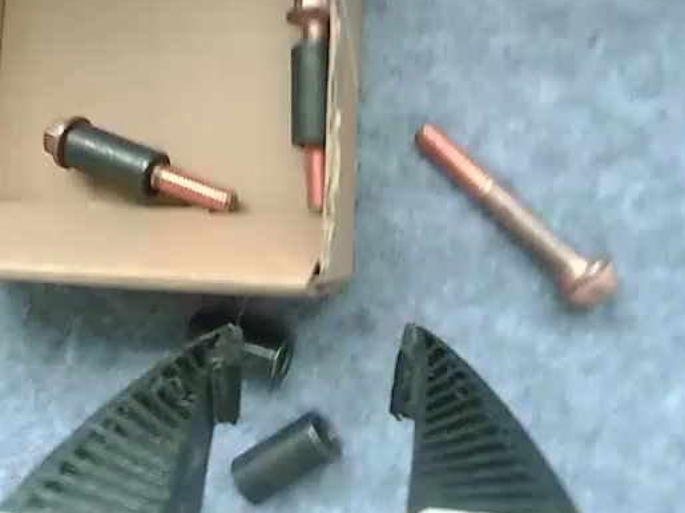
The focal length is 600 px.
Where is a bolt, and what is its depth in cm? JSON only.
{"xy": [588, 282], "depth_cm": 16.6}
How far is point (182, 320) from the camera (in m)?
0.220
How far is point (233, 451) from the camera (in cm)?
21.2
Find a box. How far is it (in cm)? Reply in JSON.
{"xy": [133, 20], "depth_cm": 23.2}
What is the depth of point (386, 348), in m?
0.198
